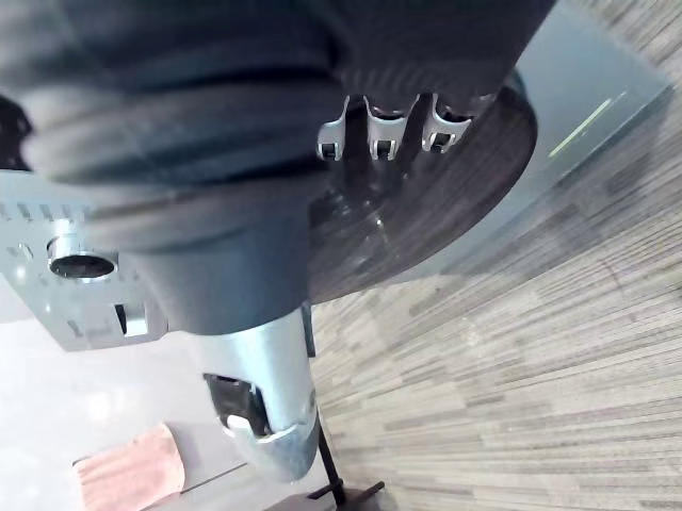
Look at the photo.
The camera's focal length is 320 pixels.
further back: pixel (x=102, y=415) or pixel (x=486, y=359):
pixel (x=102, y=415)
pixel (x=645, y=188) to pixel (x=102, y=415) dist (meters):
1.784
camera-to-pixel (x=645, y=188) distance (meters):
0.482
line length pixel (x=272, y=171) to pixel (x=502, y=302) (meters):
0.771
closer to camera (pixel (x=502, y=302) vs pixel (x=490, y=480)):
pixel (x=502, y=302)
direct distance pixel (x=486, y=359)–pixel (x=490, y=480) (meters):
0.343
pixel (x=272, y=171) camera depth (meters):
0.064
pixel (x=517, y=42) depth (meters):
0.061
